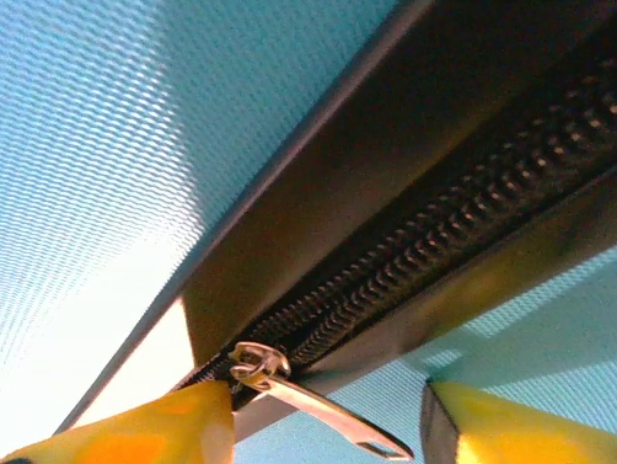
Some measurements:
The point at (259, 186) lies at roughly 0.06 metres from the camera.
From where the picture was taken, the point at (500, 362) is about 0.08 metres away.
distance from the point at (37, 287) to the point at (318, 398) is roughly 0.05 metres
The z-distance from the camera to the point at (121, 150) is 0.06 metres.
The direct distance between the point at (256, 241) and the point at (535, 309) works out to 0.04 metres.
